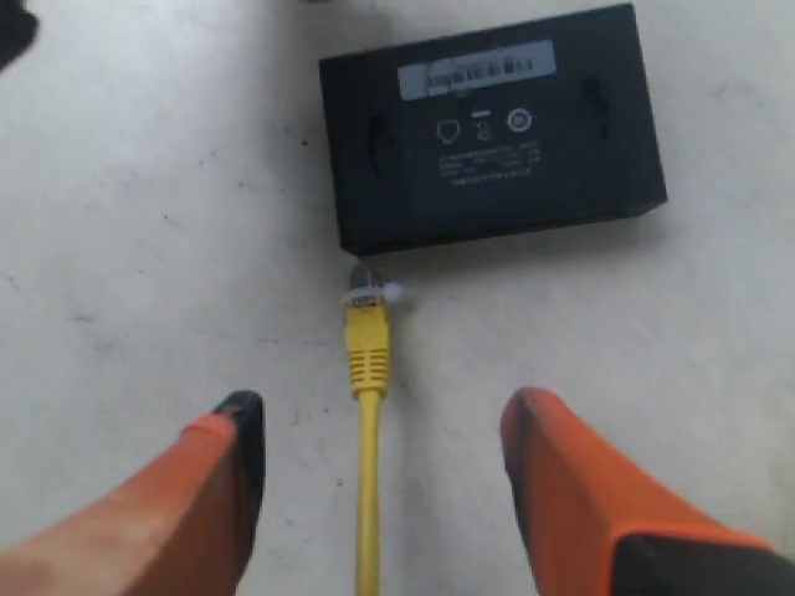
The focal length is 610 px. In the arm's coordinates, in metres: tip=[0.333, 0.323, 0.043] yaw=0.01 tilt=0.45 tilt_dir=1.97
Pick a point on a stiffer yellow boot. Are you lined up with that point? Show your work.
Stiffer yellow boot: pixel (368, 354)
Where the gripper would land: (424, 395)
Gap right in the image ≈ -0.013 m
Gap up in the image ≈ 0.012 m
Image right, in the arm's axes = (cos(yaw), sin(yaw)) = (cos(0.01), sin(0.01)) = (1.000, 0.010)
Image up, in the arm's axes = (-sin(yaw), cos(yaw)) = (-0.010, 1.000)
Move = gap right × image right + gap up × image up = -0.013 × (1.000, 0.010) + 0.012 × (-0.010, 1.000) = (-0.013, 0.012) m
Target = tip + move = (0.333, 0.323) + (-0.013, 0.012) = (0.320, 0.335) m
Length of the move = √((-0.013)² + 0.012²) = 0.018 m
Lined up (within 0.02 m)? 0.018 < 0.02, so yes
